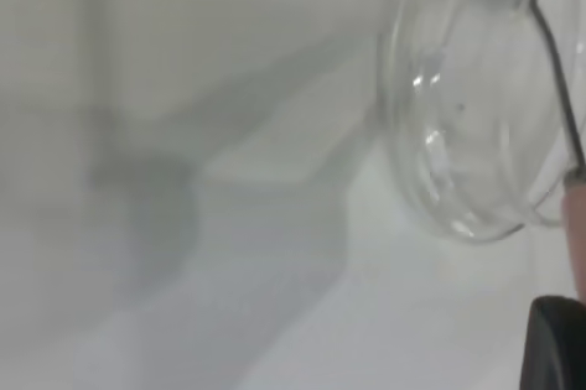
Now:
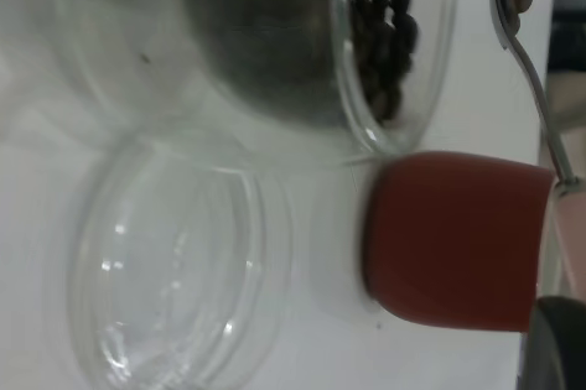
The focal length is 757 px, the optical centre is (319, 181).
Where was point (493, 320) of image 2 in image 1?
out of view
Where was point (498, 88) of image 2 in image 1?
out of view
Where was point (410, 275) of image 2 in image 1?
out of view
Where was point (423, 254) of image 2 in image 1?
out of view
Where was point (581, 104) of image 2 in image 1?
out of view
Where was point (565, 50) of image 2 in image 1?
out of view
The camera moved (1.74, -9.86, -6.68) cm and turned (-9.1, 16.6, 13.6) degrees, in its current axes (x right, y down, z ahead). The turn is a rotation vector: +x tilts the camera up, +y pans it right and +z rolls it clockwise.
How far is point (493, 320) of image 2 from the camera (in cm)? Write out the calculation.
Match in image 1: out of view, so can't triangulate
Estimated depth ~ 36.3 cm
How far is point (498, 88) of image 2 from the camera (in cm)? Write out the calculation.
Match in image 1: out of view, so can't triangulate
Estimated depth ~ 65.8 cm
